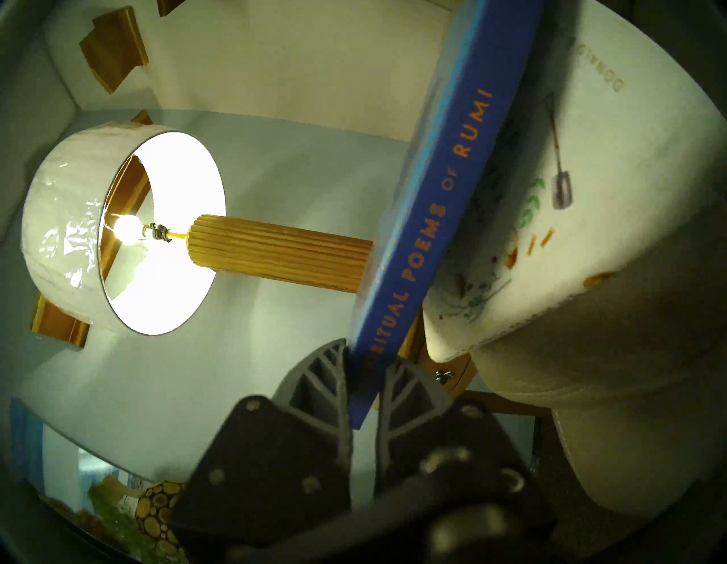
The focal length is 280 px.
How far into the scene is the white book at column 583, row 190, counting from the camera?
=> 7.2 centimetres
What's the distance to the spot at pixel column 311, row 226 from the camera position?
=> 103.9 centimetres
Could you estimate how far the spot at pixel column 549, row 396 is from the camera?
=> 12.9 centimetres
Along the viewing direction, how far away is the spot at pixel column 594, row 230?
=> 6.9 centimetres
Farther one, the spot at pixel column 373, row 31 or the spot at pixel column 376, row 305?
=> the spot at pixel column 373, row 31
What distance is the spot at pixel column 509, row 220 from the camera at?
=> 10.8 centimetres
